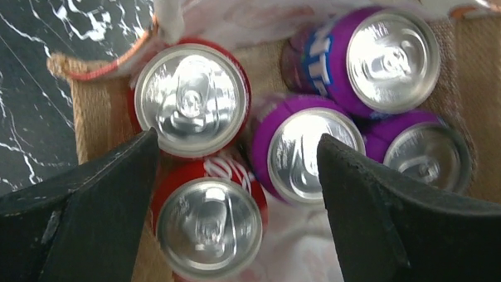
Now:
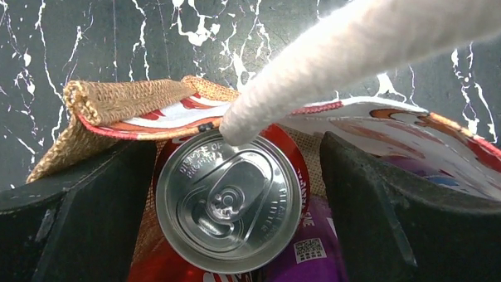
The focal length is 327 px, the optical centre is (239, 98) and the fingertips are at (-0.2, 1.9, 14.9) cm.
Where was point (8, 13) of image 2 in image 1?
out of view
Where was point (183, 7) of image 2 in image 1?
[69, 16]
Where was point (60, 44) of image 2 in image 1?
out of view
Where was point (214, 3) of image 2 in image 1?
out of view
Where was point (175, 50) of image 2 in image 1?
[86, 54]
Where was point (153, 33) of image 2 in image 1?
[60, 51]
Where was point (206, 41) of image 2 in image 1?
[107, 32]
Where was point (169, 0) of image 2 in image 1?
[54, 17]
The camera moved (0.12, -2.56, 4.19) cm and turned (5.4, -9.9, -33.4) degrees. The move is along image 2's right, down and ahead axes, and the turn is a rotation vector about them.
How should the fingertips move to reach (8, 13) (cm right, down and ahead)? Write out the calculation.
Same point in image 1: out of view, so can't triangulate
Estimated depth: about 24.4 cm
Right of the camera: about -17.5 cm
Down from the camera: about -6.4 cm
Offset = (right, down, depth) - fingertips = (-17.5, -6.4, 24.4) - (-0.2, 1.9, 14.9) = (-17.3, -8.3, 9.5) cm
Between the fingers? no
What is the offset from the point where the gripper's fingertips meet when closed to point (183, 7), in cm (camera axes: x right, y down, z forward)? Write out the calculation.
Same point in image 1: (69, 16)
Lens distortion: small, but the point shifts too little to triangulate reliably
Estimated depth: about 23.6 cm
Right of the camera = (x - centre x) * depth / focal length = (183 - 239) * 23.6 / 327 = -4.0 cm
Down from the camera = (y - centre y) * depth / focal length = (7 - 98) * 23.6 / 327 = -6.6 cm
Offset = (right, down, depth) - fingertips = (-4.0, -6.6, 23.6) - (-0.2, 1.9, 14.9) = (-3.8, -8.5, 8.7) cm
Between the fingers? no
